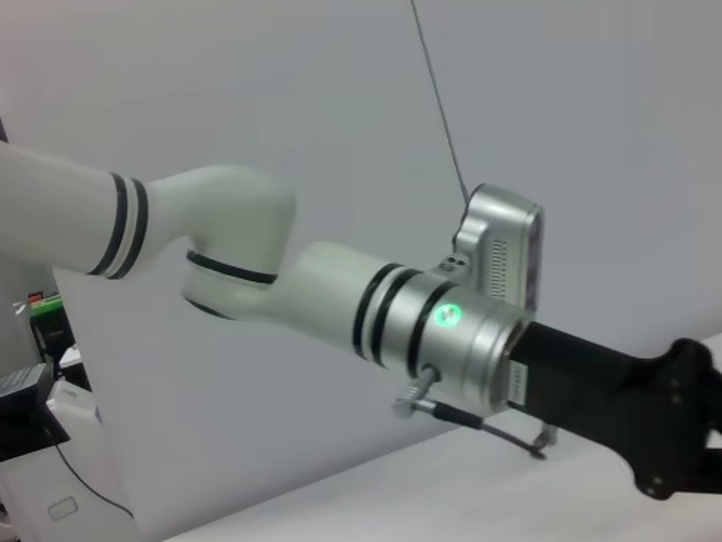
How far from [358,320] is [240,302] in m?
0.087

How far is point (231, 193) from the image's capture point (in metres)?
0.552

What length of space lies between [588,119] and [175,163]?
1.399 feet

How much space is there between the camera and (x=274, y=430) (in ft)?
2.856

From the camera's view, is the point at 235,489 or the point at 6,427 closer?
the point at 235,489

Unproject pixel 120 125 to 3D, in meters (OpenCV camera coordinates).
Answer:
(-0.219, -0.133, 0.820)

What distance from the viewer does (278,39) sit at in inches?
33.60

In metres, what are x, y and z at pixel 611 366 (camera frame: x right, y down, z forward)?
(0.128, 0.049, 0.458)

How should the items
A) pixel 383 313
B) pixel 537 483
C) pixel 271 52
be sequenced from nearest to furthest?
pixel 383 313 < pixel 537 483 < pixel 271 52

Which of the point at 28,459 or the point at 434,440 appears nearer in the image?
the point at 434,440

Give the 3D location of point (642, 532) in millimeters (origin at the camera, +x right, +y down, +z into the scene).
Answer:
(177, 164, 568)

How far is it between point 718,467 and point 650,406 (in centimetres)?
5.0

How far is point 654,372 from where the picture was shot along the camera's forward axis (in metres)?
0.450

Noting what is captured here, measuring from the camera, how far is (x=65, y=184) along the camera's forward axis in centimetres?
50.0

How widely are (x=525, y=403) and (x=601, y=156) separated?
52.9 centimetres

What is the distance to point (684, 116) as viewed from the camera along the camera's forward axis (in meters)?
0.964

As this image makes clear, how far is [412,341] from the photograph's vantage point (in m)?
0.494

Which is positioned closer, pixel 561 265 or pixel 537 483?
pixel 537 483

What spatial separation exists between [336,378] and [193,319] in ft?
0.499

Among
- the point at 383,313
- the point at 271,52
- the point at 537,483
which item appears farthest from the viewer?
the point at 271,52

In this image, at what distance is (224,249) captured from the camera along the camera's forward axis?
0.556 metres

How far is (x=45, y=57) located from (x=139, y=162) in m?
0.121

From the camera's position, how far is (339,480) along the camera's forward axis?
854 millimetres
